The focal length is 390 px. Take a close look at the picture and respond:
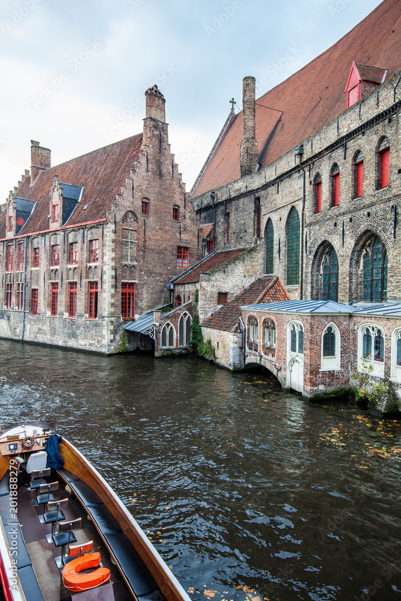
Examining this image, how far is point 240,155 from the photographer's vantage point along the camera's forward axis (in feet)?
72.4

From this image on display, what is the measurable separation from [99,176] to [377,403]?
67.3ft

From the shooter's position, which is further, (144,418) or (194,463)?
(144,418)

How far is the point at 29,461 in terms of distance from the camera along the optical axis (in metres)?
6.49

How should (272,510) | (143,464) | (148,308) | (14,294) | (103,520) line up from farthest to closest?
(14,294), (148,308), (143,464), (272,510), (103,520)

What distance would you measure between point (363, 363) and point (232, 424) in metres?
4.20

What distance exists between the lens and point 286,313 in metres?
12.6

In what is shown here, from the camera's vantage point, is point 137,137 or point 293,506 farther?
point 137,137

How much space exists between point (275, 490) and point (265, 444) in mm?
1856

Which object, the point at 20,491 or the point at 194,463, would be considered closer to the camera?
the point at 20,491

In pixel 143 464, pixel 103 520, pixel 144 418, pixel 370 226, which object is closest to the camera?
pixel 103 520

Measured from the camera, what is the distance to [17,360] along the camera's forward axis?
742 inches

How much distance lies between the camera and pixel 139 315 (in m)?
21.8

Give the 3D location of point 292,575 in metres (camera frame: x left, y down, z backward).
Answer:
(-1.11, 3.33, -4.69)

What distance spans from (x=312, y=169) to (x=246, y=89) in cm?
837

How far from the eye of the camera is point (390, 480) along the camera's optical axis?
6.80 metres

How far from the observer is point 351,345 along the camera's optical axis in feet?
37.9

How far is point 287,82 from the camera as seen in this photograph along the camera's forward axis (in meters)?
23.5

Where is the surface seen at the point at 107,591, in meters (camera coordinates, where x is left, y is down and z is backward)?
(0.90, 2.80, -3.74)

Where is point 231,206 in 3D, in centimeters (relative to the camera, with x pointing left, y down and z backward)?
(-184, -566, -2333)

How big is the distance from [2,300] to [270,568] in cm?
2867

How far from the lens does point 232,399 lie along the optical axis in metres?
11.9

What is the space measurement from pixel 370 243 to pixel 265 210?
836cm
